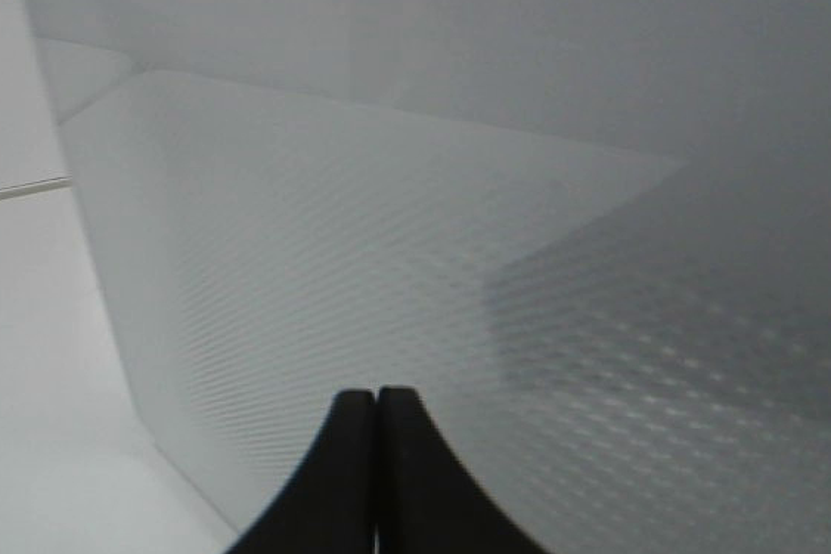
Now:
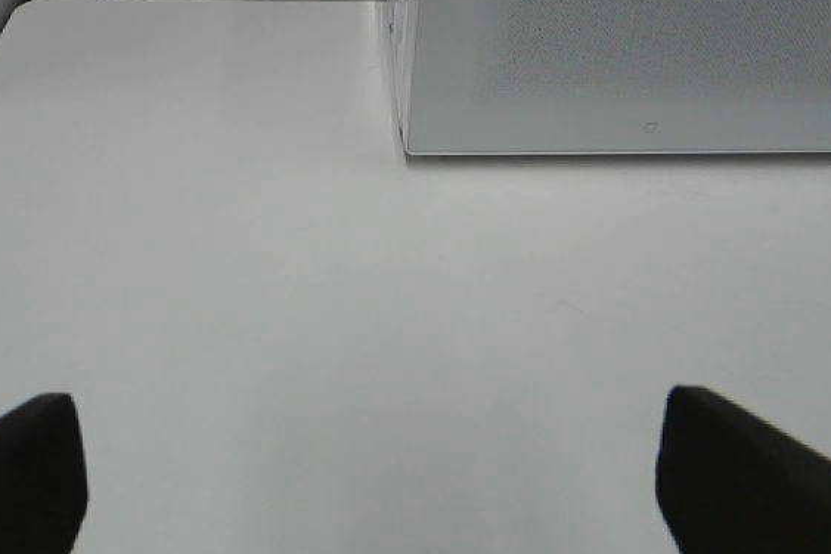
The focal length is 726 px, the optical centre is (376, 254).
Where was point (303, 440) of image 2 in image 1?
out of view
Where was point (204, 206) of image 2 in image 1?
out of view
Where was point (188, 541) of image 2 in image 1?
out of view
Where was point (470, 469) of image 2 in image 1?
out of view
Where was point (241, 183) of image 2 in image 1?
out of view
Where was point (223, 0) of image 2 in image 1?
out of view
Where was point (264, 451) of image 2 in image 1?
out of view
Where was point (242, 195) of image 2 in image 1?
out of view
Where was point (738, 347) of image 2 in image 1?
out of view
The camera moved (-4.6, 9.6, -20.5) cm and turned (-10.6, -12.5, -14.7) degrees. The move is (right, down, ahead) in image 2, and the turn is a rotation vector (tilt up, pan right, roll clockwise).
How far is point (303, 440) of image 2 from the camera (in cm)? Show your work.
Match in image 1: out of view, so can't triangulate
Depth by eye ≈ 38.3 cm
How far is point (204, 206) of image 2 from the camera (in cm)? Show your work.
Match in image 1: out of view, so can't triangulate
Depth by eye ≈ 50.1 cm
